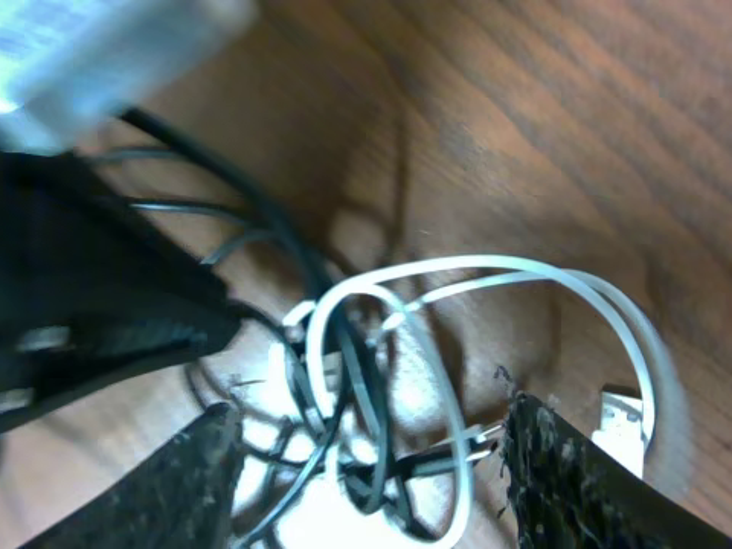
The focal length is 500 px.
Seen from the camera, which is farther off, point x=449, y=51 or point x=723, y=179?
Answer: point x=449, y=51
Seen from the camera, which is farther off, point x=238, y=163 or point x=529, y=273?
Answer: point x=238, y=163
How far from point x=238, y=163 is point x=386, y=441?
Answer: approx. 11.6 centimeters
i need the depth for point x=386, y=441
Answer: approx. 16.7 centimeters
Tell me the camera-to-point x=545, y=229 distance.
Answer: approx. 15.8 centimeters
